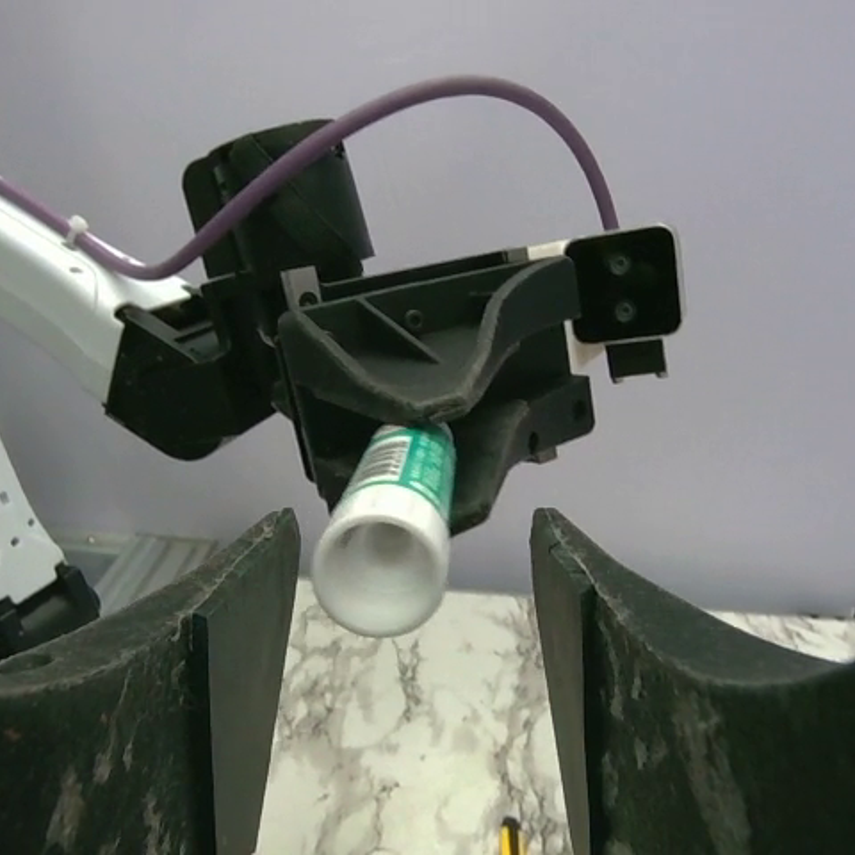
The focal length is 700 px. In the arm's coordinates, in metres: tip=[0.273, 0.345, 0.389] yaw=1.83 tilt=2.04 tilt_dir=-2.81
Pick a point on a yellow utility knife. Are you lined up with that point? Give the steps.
Yellow utility knife: pixel (512, 827)
Where the gripper would land, going straight down: (412, 524)
Gap right in the image: about 0.099 m
Gap up in the image: about 0.218 m (measured parallel to the ground, though from here the point appears below the landing spot)
Image right, in the arm's axes = (cos(yaw), sin(yaw)) = (cos(1.83), sin(1.83)) = (-0.256, 0.967)
Image up, in the arm's axes = (-sin(yaw), cos(yaw)) = (-0.967, -0.256)
Move = gap right * image right + gap up * image up = 0.099 * (-0.256, 0.967) + 0.218 * (-0.967, -0.256) = (-0.236, 0.040) m
Target = tip + move = (0.273, 0.345) + (-0.236, 0.040) = (0.037, 0.385) m
Length of the move = sqrt((-0.236)^2 + 0.040^2) = 0.239 m
Lined up (within 0.02 m)? 0.239 >= 0.02, so no
